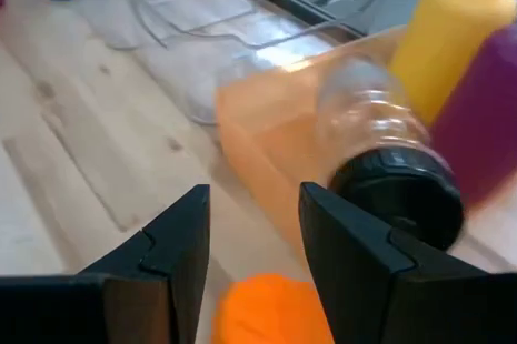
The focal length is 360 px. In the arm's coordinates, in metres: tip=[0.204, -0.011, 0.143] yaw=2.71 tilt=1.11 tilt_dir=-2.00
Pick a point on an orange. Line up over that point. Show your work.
Orange: at (275, 305)
Going straight down, the gripper lands at: (247, 318)
Error right in the image ~ 0.015 m
Error up in the image ~ 0.007 m
Image right, in the arm's axes = (cos(yaw), sin(yaw)) = (cos(2.71), sin(2.71)) = (-0.908, 0.418)
Image up, in the arm's axes = (-sin(yaw), cos(yaw)) = (-0.418, -0.908)
Move = error right * image right + error up * image up = 0.015 * (-0.908, 0.418) + 0.007 * (-0.418, -0.908) = (-0.017, 0.000) m
Target = tip + move = (0.204, -0.011) + (-0.017, 0.000) = (0.187, -0.011) m
Distance to move = sqrt((-0.017)**2 + 0.000**2) = 0.017 m
Already lined up (within 0.02 m)? 0.017 < 0.02, so yes
